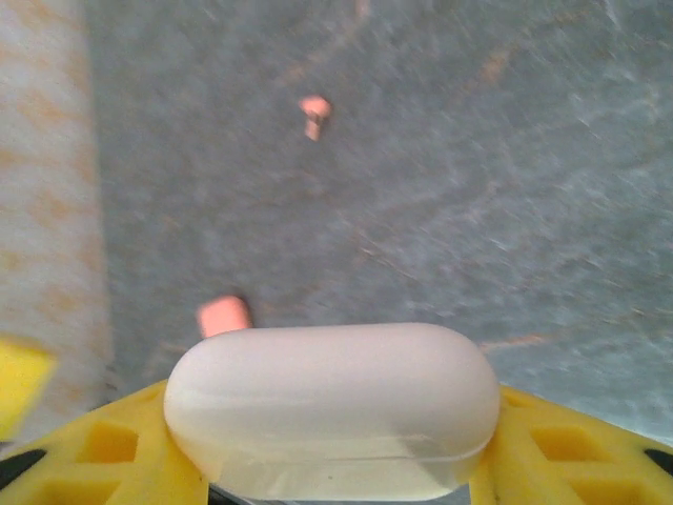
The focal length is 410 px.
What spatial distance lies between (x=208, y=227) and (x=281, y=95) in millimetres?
159

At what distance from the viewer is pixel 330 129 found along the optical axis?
0.326 meters

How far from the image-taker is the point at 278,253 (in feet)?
1.218

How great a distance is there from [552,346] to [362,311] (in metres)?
0.135

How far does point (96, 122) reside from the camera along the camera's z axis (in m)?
0.559

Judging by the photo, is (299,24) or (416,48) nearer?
(416,48)

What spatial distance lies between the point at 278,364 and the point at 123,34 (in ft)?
1.878

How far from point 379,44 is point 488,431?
0.945ft

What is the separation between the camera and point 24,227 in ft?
1.908

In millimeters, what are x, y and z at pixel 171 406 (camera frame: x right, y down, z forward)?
(-29, 27, 70)

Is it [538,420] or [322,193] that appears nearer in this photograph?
[538,420]

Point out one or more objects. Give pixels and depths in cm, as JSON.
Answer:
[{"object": "white case", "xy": [331, 400], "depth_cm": 6.6}, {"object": "pink earbud", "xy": [313, 114], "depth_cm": 32.0}]

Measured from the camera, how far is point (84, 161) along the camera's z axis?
642 millimetres

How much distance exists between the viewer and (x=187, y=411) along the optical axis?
6.8 cm

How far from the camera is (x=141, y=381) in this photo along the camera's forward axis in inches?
21.35

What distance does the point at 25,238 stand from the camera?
58.3 centimetres

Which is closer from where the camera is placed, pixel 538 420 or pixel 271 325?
pixel 538 420

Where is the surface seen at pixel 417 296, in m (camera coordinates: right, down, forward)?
(0.055, 0.034, 0.293)
